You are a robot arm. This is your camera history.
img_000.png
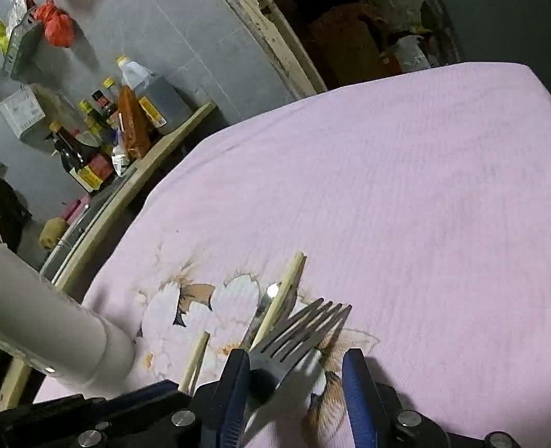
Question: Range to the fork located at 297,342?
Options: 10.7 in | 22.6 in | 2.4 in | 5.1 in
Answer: 5.1 in

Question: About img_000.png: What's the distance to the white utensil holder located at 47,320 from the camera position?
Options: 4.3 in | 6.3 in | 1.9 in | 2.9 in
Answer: 6.3 in

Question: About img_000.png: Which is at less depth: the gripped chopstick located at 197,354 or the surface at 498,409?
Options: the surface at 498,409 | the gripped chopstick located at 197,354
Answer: the surface at 498,409

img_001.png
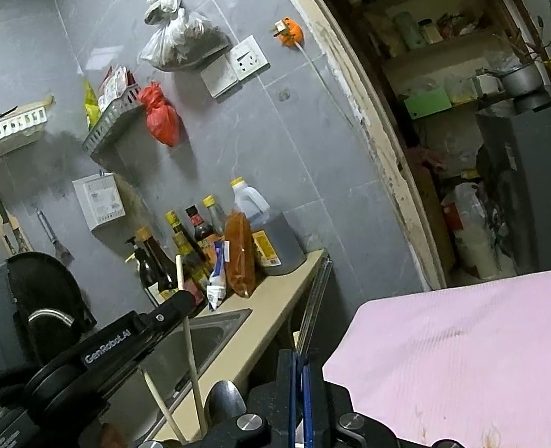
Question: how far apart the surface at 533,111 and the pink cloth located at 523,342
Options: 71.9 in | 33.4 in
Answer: 33.4 in

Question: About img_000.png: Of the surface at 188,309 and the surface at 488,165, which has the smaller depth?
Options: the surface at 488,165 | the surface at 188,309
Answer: the surface at 488,165

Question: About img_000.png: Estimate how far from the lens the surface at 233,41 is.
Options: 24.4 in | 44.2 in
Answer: 24.4 in

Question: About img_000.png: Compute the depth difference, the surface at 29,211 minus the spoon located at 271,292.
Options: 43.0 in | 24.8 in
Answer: 24.8 in

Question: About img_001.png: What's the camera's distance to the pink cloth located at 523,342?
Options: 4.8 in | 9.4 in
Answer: 9.4 in

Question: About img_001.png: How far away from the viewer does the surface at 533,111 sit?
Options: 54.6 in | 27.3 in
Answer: 27.3 in

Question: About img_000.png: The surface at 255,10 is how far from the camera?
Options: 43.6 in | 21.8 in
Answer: 21.8 in

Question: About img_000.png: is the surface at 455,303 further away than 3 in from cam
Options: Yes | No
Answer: Yes

